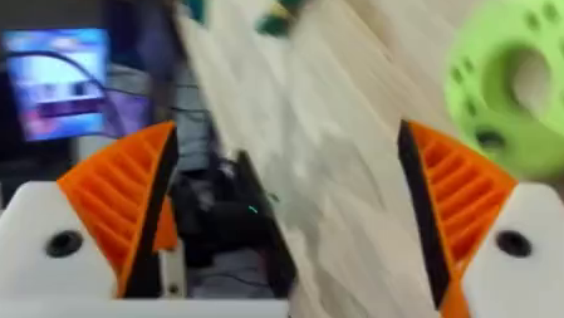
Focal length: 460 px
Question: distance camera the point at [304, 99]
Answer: around 0.461 meters

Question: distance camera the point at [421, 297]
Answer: around 0.331 meters

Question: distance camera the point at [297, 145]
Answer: around 0.488 meters

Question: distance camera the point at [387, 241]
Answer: around 0.360 meters

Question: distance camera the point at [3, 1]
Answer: around 2.032 meters

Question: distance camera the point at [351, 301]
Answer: around 0.422 meters

